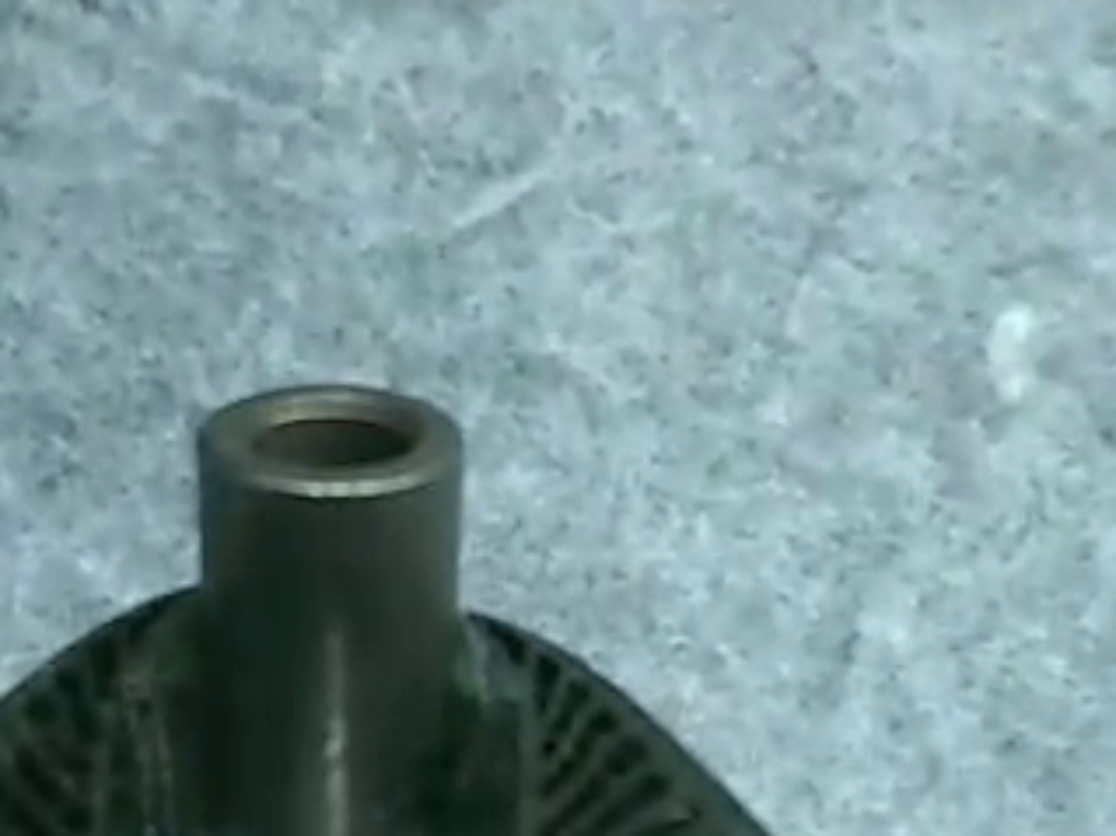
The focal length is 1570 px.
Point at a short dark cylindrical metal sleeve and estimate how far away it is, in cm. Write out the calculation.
Location: (334, 638)
Edge pixels: (201, 657), (463, 657)
Apparent size = 463 - 201 = 262 px
Actual size: about 1.8 cm
Distance = focal length * actual size / apparent size = 1570 * 1.8 / 262 = 10.8 cm
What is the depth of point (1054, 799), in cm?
15.8
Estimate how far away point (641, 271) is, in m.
0.157
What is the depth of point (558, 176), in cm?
15.7
